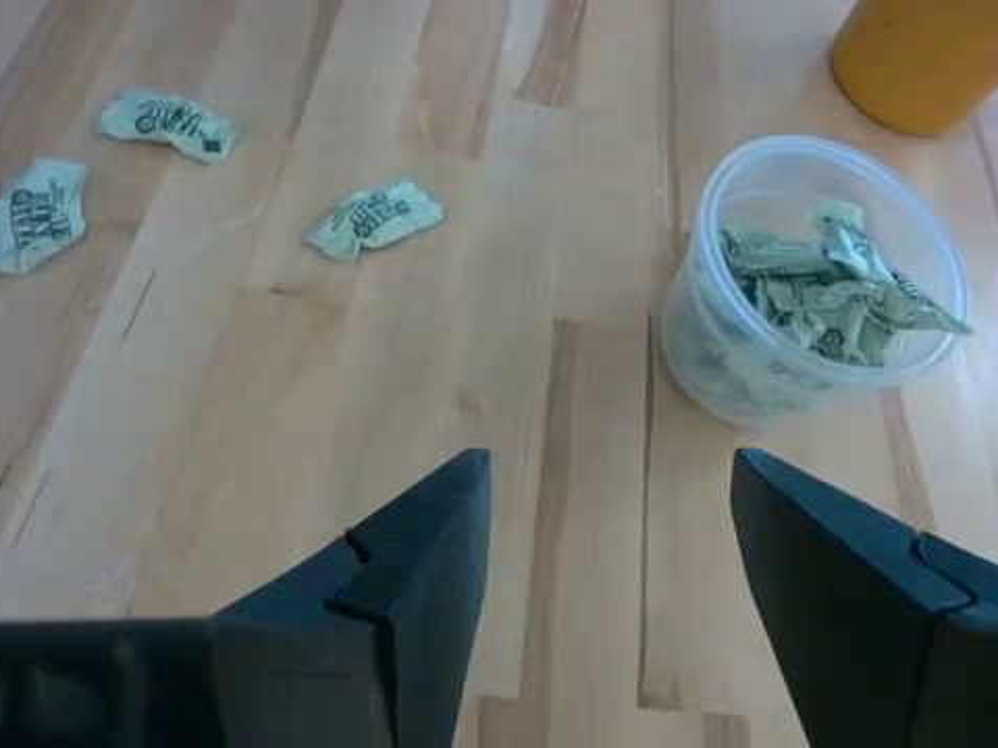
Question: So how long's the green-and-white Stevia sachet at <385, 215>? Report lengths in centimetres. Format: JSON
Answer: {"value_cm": 6}

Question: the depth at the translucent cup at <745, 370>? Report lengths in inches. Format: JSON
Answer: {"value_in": 10}

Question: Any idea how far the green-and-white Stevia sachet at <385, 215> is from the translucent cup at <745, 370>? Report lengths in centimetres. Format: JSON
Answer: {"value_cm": 17}

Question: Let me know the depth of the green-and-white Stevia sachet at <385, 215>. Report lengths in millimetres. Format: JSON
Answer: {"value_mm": 299}

